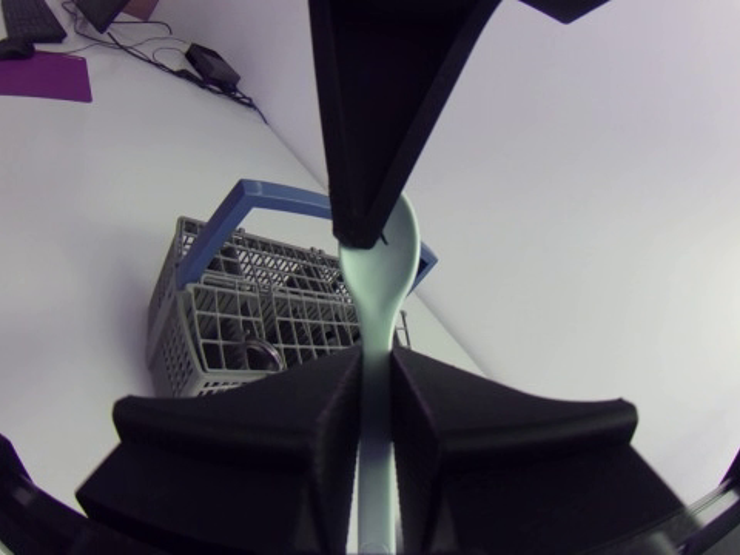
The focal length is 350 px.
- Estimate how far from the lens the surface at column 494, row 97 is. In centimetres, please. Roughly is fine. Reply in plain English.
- Seen from the camera, the surface at column 494, row 97 lies at a depth of 65 cm.
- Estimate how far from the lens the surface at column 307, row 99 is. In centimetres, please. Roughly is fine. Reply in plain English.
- Seen from the camera, the surface at column 307, row 99 lies at a depth of 87 cm.
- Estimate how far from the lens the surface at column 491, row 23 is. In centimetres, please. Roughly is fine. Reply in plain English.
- Seen from the camera, the surface at column 491, row 23 lies at a depth of 62 cm.
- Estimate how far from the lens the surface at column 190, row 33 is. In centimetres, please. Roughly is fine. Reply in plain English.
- Seen from the camera, the surface at column 190, row 33 lies at a depth of 113 cm.
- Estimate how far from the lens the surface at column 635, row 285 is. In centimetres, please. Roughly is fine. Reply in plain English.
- Seen from the camera, the surface at column 635, row 285 lies at a depth of 57 cm.
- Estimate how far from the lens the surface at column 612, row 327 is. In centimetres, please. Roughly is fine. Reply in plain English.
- Seen from the camera, the surface at column 612, row 327 lies at a depth of 60 cm.
